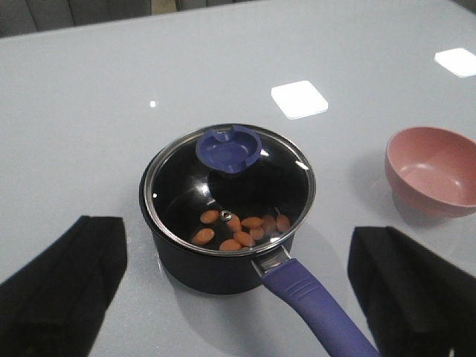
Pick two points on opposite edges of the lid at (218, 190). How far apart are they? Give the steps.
True span ≈ 16.7 cm
Edge pixels: (142, 190), (314, 190)
Apparent span = 314 - 142 = 172 px
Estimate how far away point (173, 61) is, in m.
0.67
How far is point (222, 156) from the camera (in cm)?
33.0
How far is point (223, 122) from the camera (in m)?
0.56
